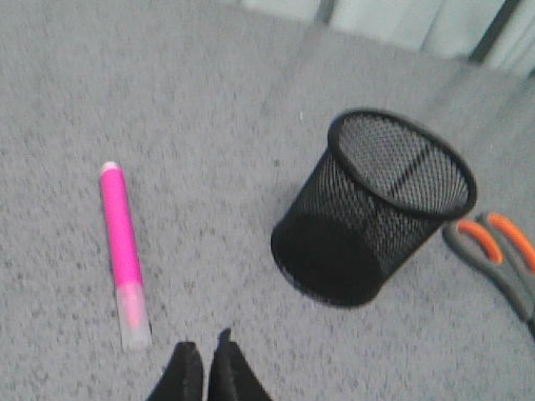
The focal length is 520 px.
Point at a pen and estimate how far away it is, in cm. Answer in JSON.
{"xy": [135, 325], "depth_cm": 26.8}
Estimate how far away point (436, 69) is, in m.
0.629
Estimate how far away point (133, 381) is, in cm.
26.1
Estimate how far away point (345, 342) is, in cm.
31.8
